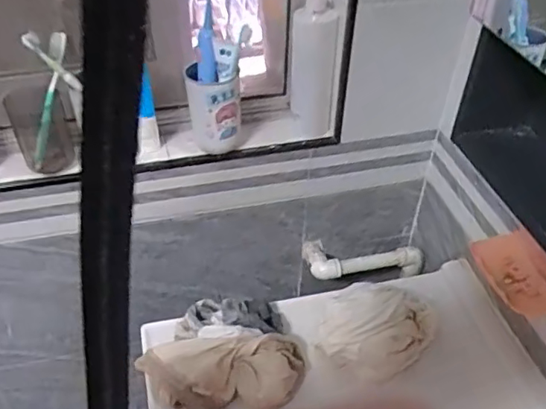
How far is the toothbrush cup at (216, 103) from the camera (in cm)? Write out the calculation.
Endpoints: (196, 62), (200, 149)
True size ≈ 13.6 cm
Size in pixels = √((200 - 196)² + (149 - 62)²) = 87 px
Focal length ≈ 550 px
Distance = focal length · true size / size in pixels = 550 · 13.6 / 87 = 86.0 cm
